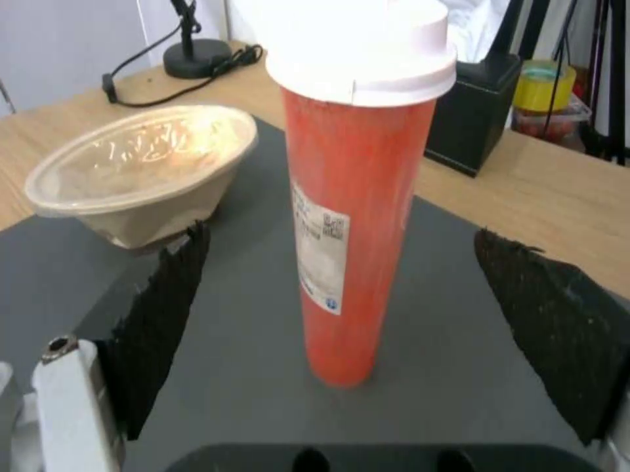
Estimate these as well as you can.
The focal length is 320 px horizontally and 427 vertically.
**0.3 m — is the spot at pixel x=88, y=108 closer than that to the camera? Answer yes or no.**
no

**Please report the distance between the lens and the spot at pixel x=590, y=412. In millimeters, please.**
78 mm

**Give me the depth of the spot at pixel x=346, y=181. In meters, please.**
0.143 m

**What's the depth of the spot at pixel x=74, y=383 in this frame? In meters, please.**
0.061 m

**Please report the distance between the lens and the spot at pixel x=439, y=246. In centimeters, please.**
33.6 cm

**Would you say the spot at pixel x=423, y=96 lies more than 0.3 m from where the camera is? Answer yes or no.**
no

